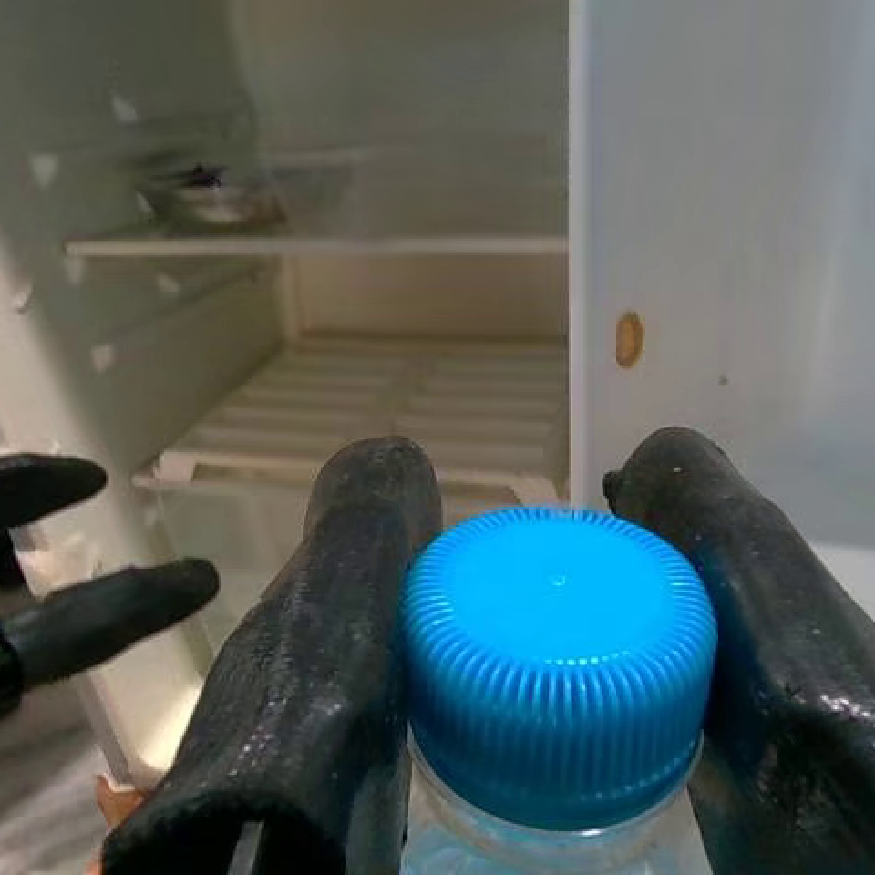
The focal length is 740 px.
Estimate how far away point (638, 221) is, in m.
0.187
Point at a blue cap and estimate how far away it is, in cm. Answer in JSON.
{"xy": [560, 627], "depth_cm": 6.3}
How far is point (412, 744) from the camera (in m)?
0.068
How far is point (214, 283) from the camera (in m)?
0.624
